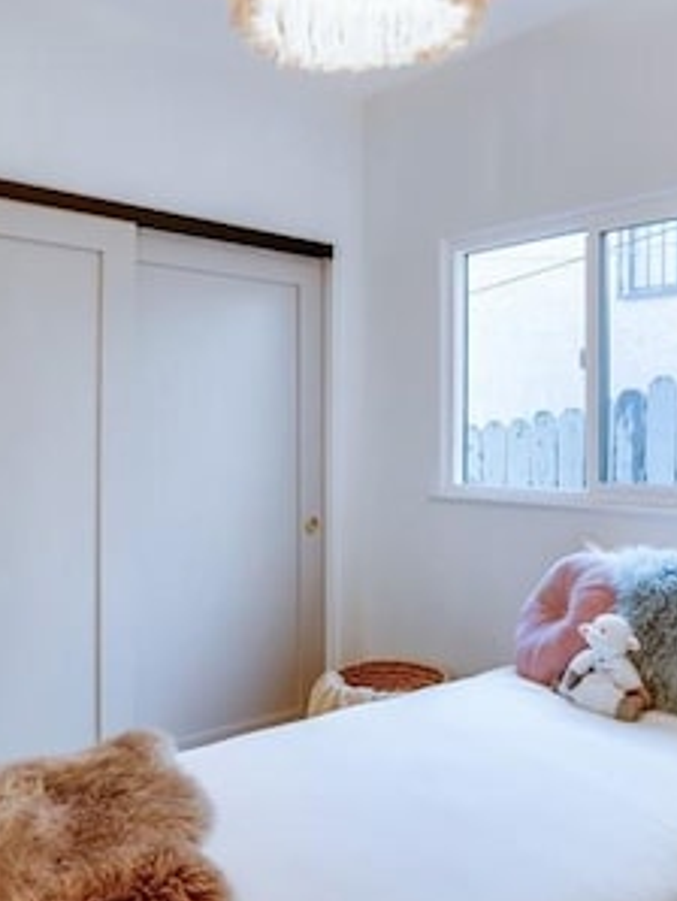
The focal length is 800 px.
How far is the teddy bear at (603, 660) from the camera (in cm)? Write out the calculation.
Edges: (609, 612), (609, 718)
True size ~ 27.3 cm
Size in the image = 718 - 612 = 106 px
Distance from the camera = focal length * true size / size in the image = 800 * 27.3 / 106 = 206.0 cm
